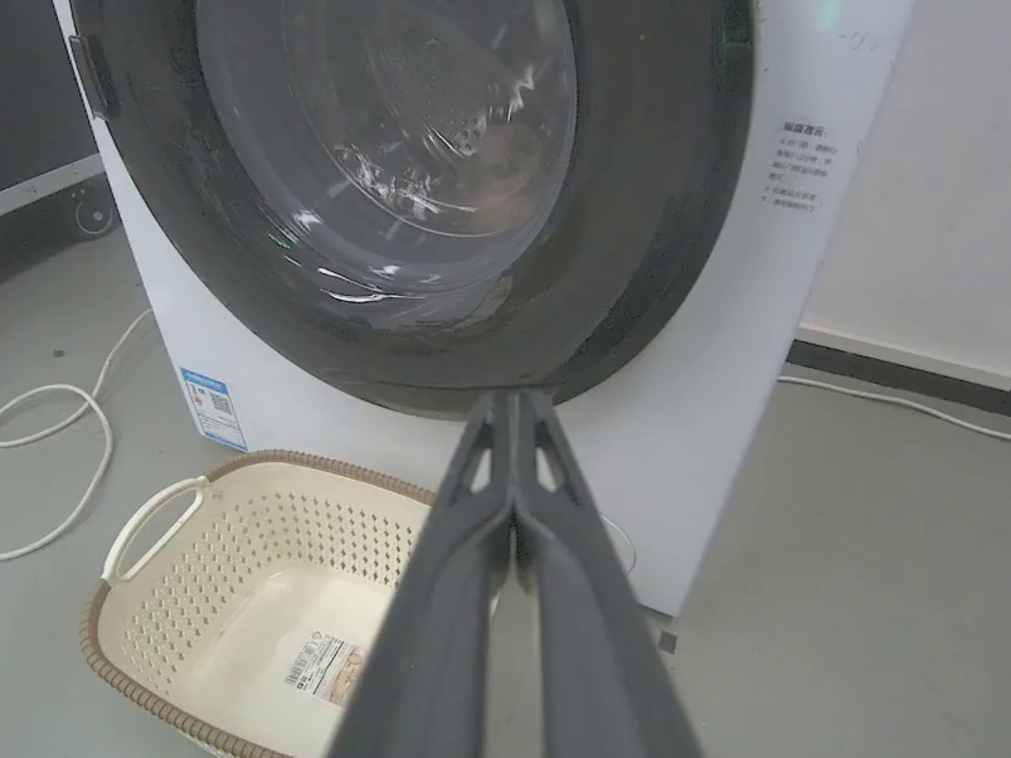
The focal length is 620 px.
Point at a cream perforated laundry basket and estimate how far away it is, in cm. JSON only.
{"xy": [229, 630], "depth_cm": 61.0}
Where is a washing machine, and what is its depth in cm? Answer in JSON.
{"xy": [481, 142], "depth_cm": 43.5}
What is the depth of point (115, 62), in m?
0.46
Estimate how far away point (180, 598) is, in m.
0.56
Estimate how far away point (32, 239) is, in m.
1.31
